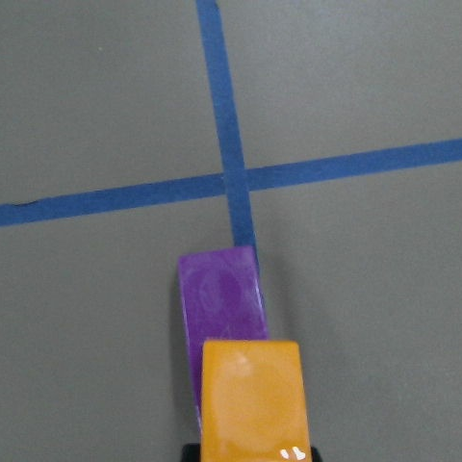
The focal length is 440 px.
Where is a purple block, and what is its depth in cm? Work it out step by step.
Location: (219, 281)
Edges: (187, 338), (267, 327)
Span in the image = sqrt((267 - 187)**2 + (338 - 327)**2) = 81 px
Real span ~ 3.1 cm
Depth = focal length * real span / span in the image = 440 * 3.1 / 81 = 16.8 cm
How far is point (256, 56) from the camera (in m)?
0.199
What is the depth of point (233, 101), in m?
0.199
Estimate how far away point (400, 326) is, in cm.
19.7
